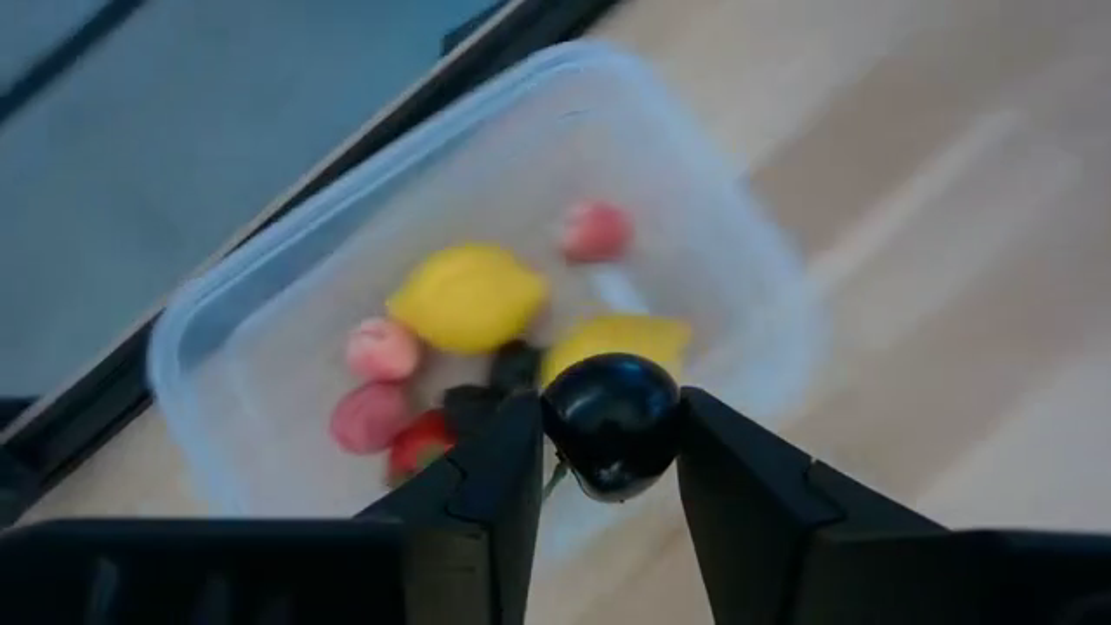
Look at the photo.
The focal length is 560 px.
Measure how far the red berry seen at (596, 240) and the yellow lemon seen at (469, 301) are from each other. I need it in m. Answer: They're about 0.064 metres apart.
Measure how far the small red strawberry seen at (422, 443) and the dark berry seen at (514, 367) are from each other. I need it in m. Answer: They're about 0.046 metres apart.
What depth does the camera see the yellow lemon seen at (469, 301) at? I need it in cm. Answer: Roughly 21.6 centimetres from the viewpoint.
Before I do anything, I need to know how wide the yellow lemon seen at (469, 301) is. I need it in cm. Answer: 4.7 centimetres
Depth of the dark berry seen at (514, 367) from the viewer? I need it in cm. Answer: 22.4 centimetres.
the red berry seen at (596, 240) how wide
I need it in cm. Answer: The red berry seen at (596, 240): about 3.1 centimetres.
